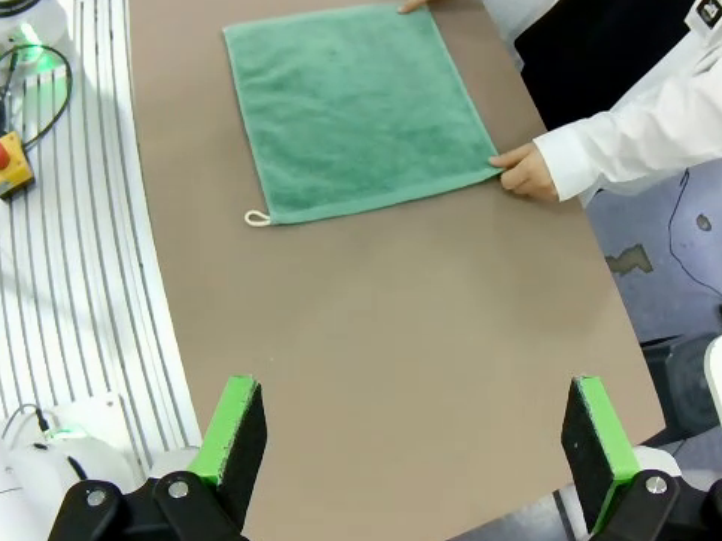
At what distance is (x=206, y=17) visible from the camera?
2.470 ft

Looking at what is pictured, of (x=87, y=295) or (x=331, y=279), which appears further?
(x=87, y=295)

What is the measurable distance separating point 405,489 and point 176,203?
0.450 metres

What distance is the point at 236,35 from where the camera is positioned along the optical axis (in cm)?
75.0

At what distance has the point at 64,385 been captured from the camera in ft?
2.272

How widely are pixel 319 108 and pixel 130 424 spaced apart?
520 mm

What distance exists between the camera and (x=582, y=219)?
0.757 m

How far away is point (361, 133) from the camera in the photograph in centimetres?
73.3

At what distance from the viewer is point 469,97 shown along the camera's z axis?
31.00 inches

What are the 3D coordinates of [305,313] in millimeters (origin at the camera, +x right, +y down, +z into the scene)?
(-68, 52, 647)

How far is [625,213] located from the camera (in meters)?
1.868

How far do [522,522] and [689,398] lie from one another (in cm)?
64.1

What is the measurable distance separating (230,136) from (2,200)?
43.1 centimetres

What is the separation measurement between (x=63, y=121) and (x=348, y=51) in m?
0.505

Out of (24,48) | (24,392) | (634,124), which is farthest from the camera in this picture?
(24,48)

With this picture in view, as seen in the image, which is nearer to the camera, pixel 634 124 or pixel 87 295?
pixel 634 124

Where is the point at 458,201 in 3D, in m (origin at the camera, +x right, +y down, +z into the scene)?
(0.133, -0.094, 0.727)

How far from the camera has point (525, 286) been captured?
706 mm

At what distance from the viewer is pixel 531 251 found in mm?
725

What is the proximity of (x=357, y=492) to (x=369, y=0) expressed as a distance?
0.736 meters

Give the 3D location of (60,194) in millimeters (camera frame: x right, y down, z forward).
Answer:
(-488, -118, 775)

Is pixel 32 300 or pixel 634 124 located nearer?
pixel 634 124

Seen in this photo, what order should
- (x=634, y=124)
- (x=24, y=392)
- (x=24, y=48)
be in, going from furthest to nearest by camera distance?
(x=24, y=48)
(x=24, y=392)
(x=634, y=124)
